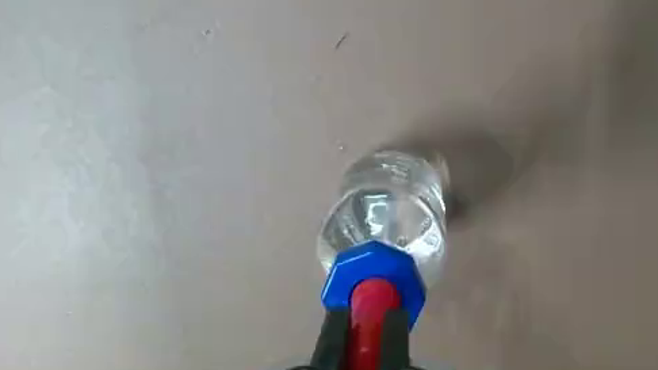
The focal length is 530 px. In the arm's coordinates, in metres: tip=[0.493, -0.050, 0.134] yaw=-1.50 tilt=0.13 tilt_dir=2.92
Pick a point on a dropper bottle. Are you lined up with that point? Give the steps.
Dropper bottle: pixel (382, 218)
Spot straight below the gripper: (373, 312)
Error right in the image ≈ -0.001 m
Error up in the image ≈ 0.013 m
Image right, in the arm's axes = (cos(yaw), sin(yaw)) = (cos(-1.50), sin(-1.50)) = (0.071, -0.997)
Image up, in the arm's axes = (-sin(yaw), cos(yaw)) = (0.997, 0.071)
Move = error right · image right + error up · image up = -0.001 · (0.071, -0.997) + 0.013 · (0.997, 0.071) = (0.013, 0.002) m
Goal = tip + move = (0.493, -0.050) + (0.013, 0.002) = (0.506, -0.048) m
Distance to move = √(0.013² + 0.002²) = 0.013 m
Lined up (within 0.02 m)? 0.013 < 0.02, so yes
